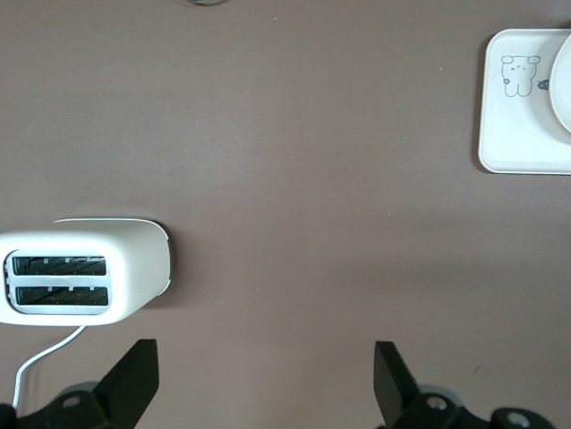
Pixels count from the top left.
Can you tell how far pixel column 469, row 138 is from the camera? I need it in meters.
Pixel column 469, row 138 sits about 0.596 m away.
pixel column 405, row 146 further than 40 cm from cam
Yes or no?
yes
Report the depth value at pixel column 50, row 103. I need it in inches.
24.5 in, roughly.
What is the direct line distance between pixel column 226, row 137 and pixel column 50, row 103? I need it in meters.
About 0.304 m, straight-line.
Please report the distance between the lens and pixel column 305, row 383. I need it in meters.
Looks like 0.640 m.
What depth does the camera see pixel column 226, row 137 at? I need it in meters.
Pixel column 226, row 137 sits about 0.614 m away.
